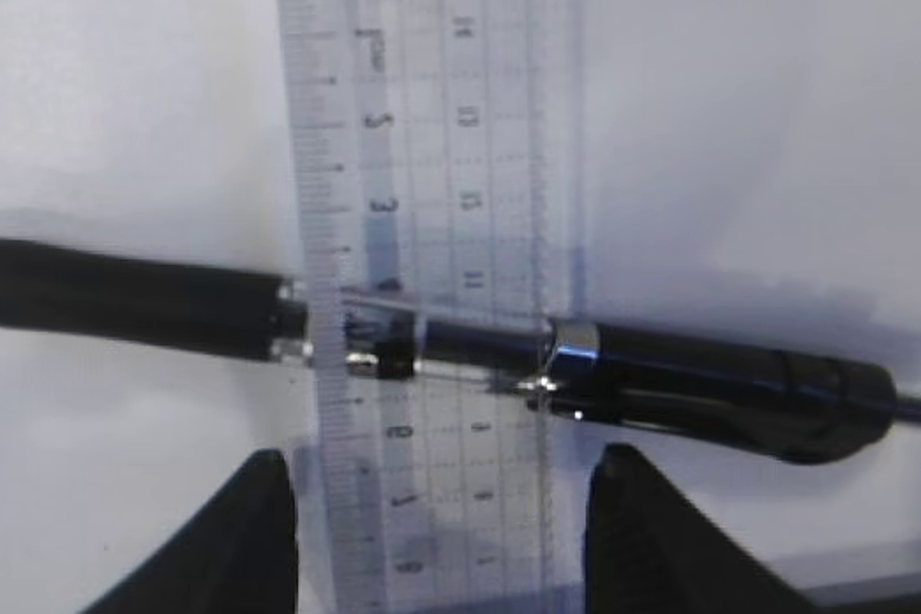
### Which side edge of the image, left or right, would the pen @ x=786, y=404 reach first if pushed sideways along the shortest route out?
Right.

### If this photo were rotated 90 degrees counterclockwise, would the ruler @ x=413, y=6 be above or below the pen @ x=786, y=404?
Below.

